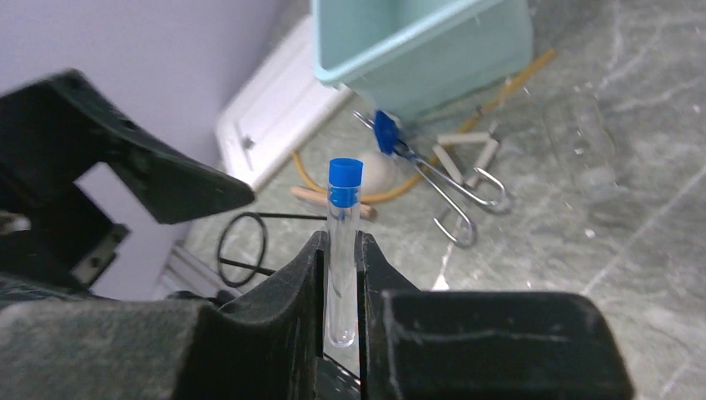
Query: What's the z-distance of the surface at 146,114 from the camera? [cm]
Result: The depth is 61.1cm.
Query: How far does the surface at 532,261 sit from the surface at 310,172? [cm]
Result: Just about 32.9cm.
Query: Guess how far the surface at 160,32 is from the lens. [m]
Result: The camera is 0.598m from the surface at 160,32.
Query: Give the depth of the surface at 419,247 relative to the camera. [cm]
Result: Roughly 40.4cm.
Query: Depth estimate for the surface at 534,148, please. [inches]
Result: Somewhere near 14.3in.
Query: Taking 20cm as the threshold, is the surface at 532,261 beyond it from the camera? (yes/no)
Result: yes
